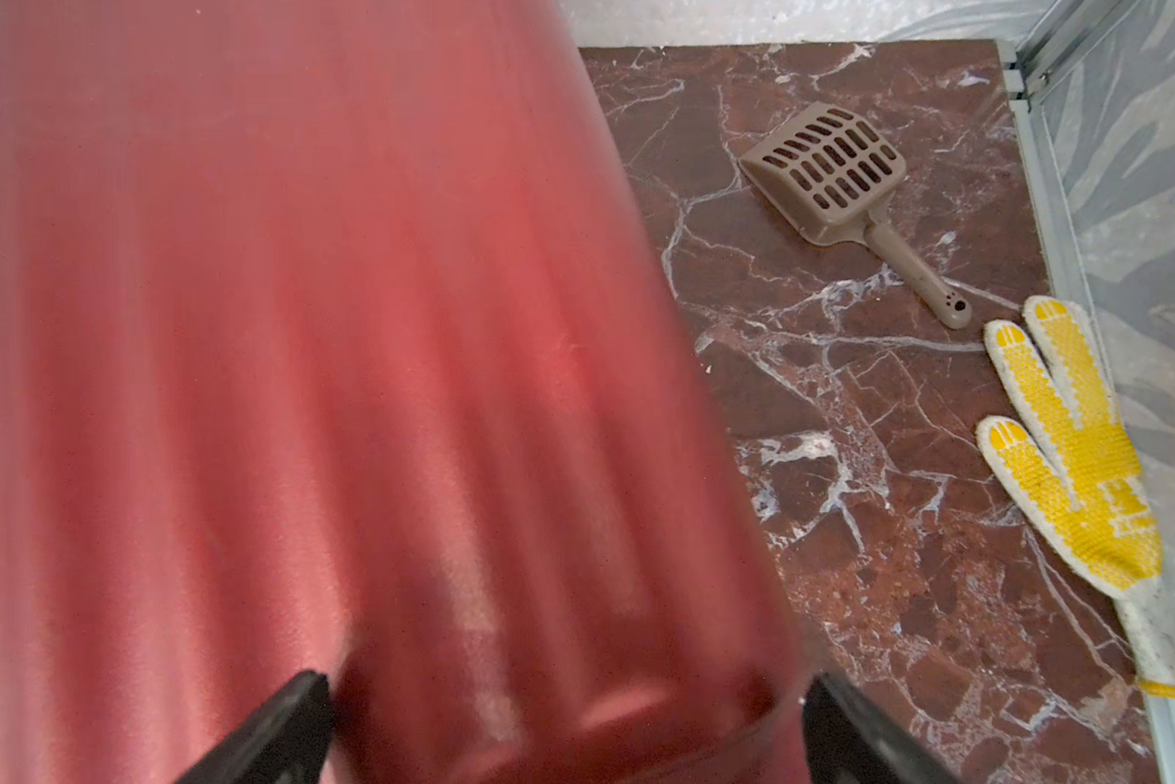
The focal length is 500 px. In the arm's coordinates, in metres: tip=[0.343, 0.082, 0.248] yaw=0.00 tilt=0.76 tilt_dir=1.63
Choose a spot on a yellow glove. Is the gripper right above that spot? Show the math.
Yellow glove: at (1075, 458)
Going straight down, the gripper lands at: (570, 682)
Gap right in the picture ≈ 0.315 m
Gap up in the picture ≈ 0.085 m
Picture right, in the arm's axes = (cos(yaw), sin(yaw)) = (cos(0.00), sin(0.00)) = (1.000, 0.000)
Picture up, in the arm's axes = (-sin(yaw), cos(yaw)) = (0.000, 1.000)
Move = gap right × picture right + gap up × picture up = 0.315 × (1.000, 0.000) + 0.085 × (0.000, 1.000) = (0.315, 0.085) m
Target = tip + move = (0.343, 0.082) + (0.315, 0.085) = (0.658, 0.167) m
Length of the move = √(0.315² + 0.085²) = 0.326 m
Lined up (within 0.02 m)? 0.326 ≥ 0.02, so no
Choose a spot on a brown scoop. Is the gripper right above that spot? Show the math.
Brown scoop: at (842, 178)
Going straight down, the gripper lands at: (570, 682)
Gap right in the picture ≈ 0.187 m
Gap up in the picture ≈ 0.275 m
Picture right, in the arm's axes = (cos(yaw), sin(yaw)) = (cos(0.00), sin(0.00)) = (1.000, 0.000)
Picture up, in the arm's axes = (-sin(yaw), cos(yaw)) = (0.000, 1.000)
Move = gap right × picture right + gap up × picture up = 0.187 × (1.000, 0.000) + 0.275 × (0.000, 1.000) = (0.187, 0.275) m
Target = tip + move = (0.343, 0.082) + (0.187, 0.275) = (0.530, 0.357) m
Length of the move = √(0.187² + 0.275²) = 0.333 m
Lined up (within 0.02 m)? 0.333 ≥ 0.02, so no
